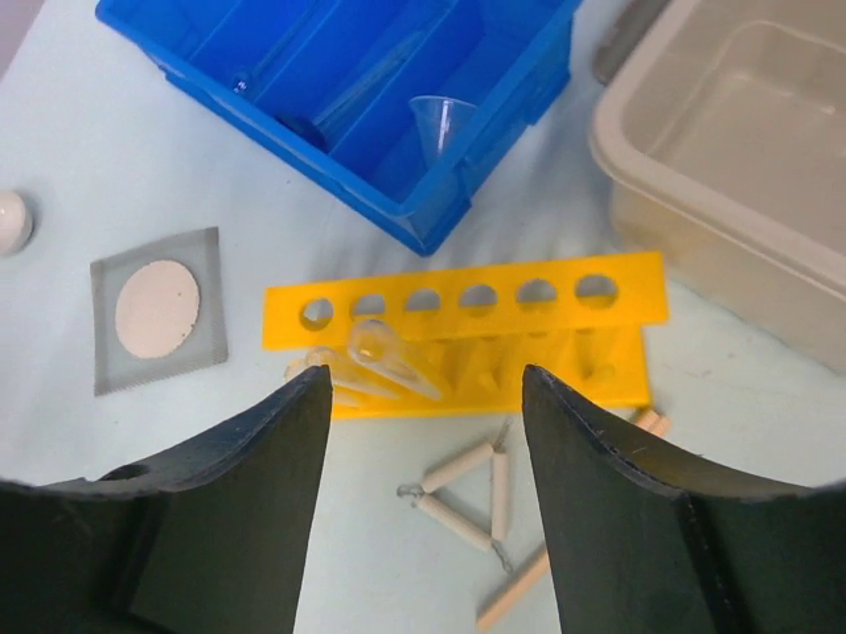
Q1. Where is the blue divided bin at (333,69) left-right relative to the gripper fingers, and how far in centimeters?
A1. 7.8cm left

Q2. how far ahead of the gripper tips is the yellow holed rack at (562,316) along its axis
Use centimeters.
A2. around 9.4cm

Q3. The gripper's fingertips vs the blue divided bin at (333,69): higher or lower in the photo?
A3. lower

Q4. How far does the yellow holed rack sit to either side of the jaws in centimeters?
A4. 7.2cm right

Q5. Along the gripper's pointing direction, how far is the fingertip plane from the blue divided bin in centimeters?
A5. around 35.1cm

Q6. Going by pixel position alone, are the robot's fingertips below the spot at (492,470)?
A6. no

